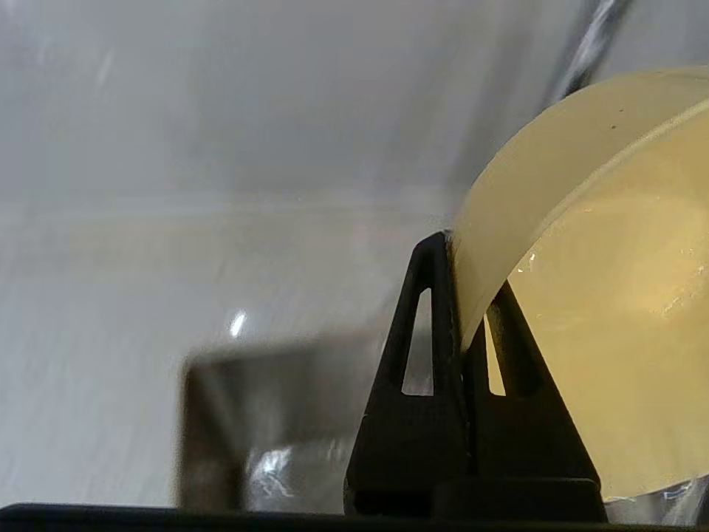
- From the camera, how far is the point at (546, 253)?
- About 154 millimetres
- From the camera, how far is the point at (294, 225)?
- About 468 millimetres
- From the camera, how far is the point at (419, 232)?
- About 486 millimetres
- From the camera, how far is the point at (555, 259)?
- About 155 millimetres
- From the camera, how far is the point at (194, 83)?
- About 369 millimetres
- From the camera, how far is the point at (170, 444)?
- About 341 millimetres
